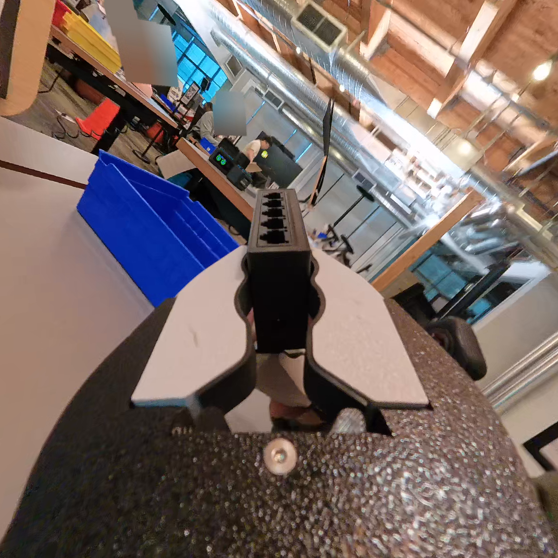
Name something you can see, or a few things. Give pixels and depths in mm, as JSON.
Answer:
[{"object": "black ethernet switch", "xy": [276, 230], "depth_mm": 110}, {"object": "white table", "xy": [15, 264], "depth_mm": 279}, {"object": "blue bin", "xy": [149, 230], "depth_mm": 369}]

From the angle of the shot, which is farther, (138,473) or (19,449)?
(19,449)

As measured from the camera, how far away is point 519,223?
2889 mm

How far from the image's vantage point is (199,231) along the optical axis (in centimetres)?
57.5

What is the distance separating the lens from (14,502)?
164 mm

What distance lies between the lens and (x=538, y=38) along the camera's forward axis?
2.27m

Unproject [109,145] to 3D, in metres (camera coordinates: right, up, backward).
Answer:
(-1.361, 1.077, -2.136)

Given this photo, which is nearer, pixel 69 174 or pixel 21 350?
pixel 21 350

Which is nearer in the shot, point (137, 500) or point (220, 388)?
point (137, 500)

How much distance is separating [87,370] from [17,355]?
52mm

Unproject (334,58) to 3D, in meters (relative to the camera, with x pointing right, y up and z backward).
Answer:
(0.701, 2.815, -3.325)

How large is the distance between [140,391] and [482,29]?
3.46 metres

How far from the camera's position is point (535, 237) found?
285.2cm

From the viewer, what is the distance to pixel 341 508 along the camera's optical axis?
0.04 meters

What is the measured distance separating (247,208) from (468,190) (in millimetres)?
4189

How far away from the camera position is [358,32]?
147.81 inches

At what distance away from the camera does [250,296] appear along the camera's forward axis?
0.11 metres

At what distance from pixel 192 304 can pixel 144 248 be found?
333 mm
